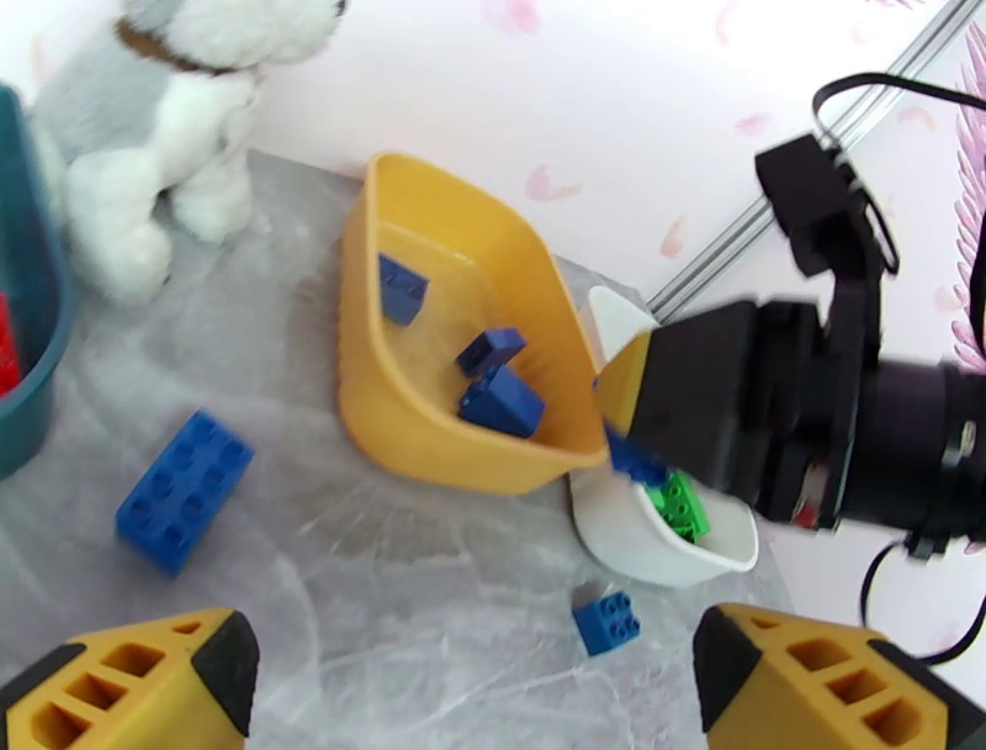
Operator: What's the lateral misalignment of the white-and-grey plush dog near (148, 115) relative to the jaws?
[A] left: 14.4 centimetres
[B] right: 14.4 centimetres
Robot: A
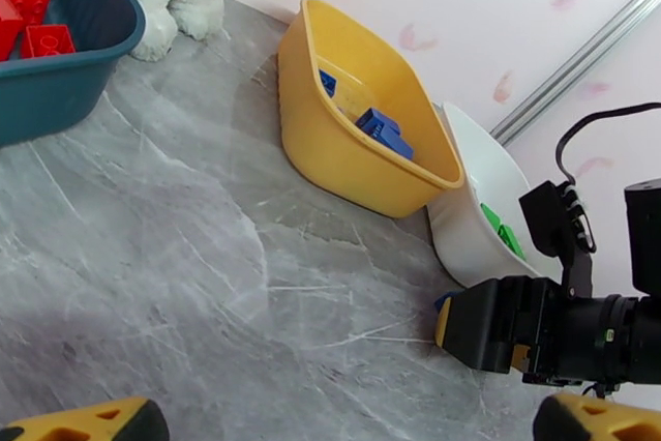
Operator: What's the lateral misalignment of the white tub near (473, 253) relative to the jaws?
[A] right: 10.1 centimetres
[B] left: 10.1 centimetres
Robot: A
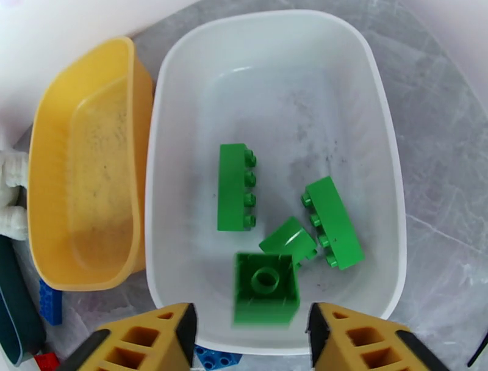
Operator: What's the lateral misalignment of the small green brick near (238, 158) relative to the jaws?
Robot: left: 1.1 centimetres
